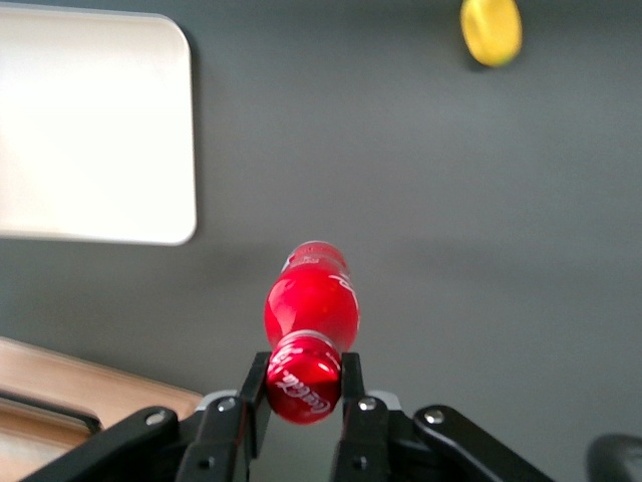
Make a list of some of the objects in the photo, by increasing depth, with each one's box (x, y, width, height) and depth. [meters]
1. yellow lemon: [460, 0, 62, 67]; 0.414 m
2. white tray: [0, 2, 196, 243]; 0.472 m

